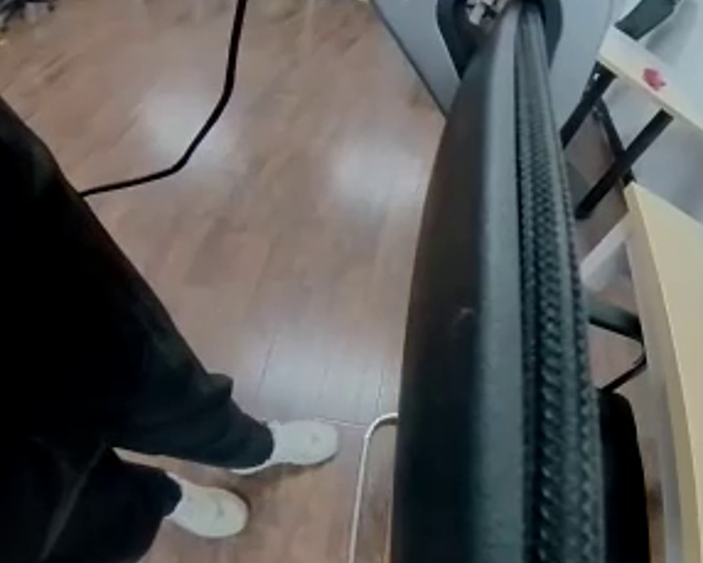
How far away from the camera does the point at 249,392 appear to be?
1034 mm

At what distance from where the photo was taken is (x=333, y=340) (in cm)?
115.3

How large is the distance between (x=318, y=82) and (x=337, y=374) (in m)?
1.64

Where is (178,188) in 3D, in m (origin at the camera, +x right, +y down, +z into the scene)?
(-0.654, -0.364, 1.462)

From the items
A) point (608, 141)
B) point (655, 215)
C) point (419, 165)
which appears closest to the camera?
point (655, 215)

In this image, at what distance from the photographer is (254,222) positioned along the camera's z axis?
1396 millimetres

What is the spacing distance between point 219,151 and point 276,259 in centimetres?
62.4

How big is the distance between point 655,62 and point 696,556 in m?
2.02

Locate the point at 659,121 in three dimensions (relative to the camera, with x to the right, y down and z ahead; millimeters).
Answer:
(1280, -820, 1302)

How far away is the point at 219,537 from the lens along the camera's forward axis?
0.79 meters

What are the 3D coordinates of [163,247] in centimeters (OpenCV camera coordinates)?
(-63.2, -13.3, 129.7)

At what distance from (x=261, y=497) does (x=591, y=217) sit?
6.556 ft

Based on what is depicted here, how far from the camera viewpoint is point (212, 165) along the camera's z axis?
1.55 metres

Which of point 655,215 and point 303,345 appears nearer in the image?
point 655,215

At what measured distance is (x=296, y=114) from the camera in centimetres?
182.1

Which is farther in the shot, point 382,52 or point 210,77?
point 382,52

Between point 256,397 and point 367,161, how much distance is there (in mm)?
1109

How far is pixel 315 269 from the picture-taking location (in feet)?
4.27

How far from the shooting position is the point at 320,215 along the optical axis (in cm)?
145.1

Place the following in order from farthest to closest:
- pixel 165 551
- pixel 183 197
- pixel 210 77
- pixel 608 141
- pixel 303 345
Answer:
pixel 608 141 > pixel 210 77 > pixel 183 197 > pixel 303 345 > pixel 165 551

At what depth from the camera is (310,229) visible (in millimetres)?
1403

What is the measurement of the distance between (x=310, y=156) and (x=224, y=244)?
566 mm

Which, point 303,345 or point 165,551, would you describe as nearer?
point 165,551
